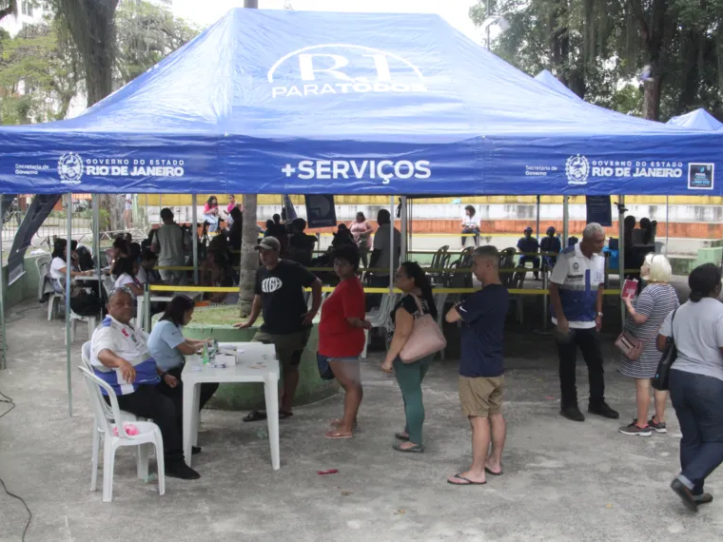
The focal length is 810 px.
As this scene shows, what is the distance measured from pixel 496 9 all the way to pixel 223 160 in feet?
78.2

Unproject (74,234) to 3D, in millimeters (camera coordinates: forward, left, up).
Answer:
(22851, 8135, 1039)

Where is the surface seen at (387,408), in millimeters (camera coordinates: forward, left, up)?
(7583, -246, -1292)

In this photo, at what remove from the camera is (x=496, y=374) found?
5.48 meters

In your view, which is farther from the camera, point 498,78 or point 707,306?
point 498,78

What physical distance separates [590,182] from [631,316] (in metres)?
1.90

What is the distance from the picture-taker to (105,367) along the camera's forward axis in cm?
535

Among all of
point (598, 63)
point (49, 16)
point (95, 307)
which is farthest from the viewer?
point (598, 63)

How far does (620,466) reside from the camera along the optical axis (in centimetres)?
599

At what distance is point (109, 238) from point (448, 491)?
729 inches

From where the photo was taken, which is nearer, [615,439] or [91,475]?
[91,475]

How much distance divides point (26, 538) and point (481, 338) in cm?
307

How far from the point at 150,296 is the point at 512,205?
20.0 m

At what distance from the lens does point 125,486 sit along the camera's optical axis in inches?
219

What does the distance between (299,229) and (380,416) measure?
7158mm

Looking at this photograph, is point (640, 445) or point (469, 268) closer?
point (640, 445)

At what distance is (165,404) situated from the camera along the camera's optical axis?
5.55 metres

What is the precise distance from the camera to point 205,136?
484 centimetres

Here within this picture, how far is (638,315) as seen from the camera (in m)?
6.43

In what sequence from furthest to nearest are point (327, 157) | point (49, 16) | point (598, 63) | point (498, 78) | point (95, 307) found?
1. point (598, 63)
2. point (49, 16)
3. point (95, 307)
4. point (498, 78)
5. point (327, 157)

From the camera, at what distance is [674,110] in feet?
71.6

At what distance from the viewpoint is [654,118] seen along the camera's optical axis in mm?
19302

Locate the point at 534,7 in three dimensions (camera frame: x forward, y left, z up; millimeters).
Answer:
(24875, -5322, 8137)
